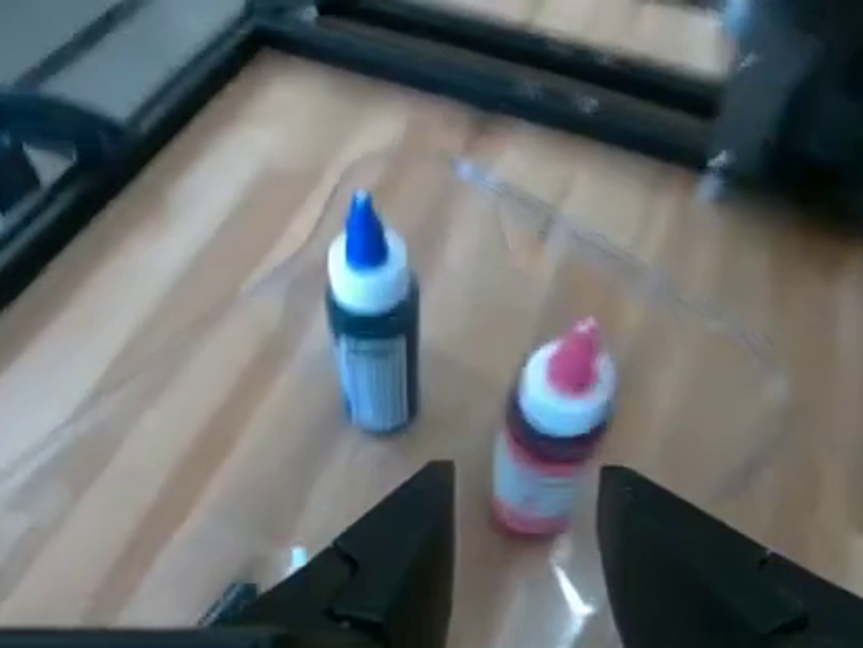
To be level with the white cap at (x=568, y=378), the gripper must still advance 9 cm.
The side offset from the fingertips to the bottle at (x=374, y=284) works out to 5 cm left.
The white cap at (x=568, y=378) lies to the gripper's right.
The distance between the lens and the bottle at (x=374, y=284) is 23 cm.
